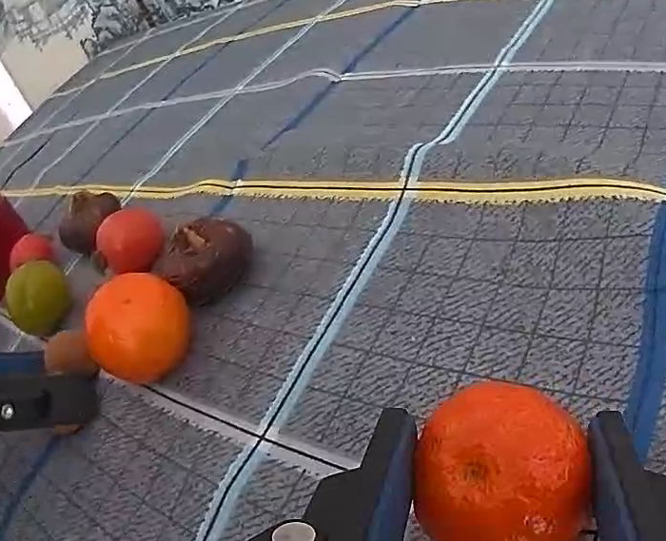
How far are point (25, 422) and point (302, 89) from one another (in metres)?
0.253

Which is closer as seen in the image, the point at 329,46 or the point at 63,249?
the point at 63,249

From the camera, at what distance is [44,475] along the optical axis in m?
0.211

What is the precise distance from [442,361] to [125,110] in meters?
0.459

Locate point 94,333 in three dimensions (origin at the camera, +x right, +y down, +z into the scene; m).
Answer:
(-0.089, 0.022, 0.202)

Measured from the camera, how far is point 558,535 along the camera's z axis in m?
0.093

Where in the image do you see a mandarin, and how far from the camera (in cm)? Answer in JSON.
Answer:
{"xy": [501, 473], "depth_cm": 9.3}

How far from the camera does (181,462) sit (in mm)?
184

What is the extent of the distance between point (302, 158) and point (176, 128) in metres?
0.161

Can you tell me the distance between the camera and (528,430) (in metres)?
0.096

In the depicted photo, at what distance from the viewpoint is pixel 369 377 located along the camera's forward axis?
6.85 inches

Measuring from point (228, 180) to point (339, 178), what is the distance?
0.250 ft

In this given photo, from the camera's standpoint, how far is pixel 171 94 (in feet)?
1.592

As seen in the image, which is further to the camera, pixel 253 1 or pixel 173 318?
pixel 253 1

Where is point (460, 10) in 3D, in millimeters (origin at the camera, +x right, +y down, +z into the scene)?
(77, -175, 360)

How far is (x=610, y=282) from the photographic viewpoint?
0.157m

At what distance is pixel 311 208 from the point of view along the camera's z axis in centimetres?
25.3

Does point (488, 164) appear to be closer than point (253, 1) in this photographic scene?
Yes
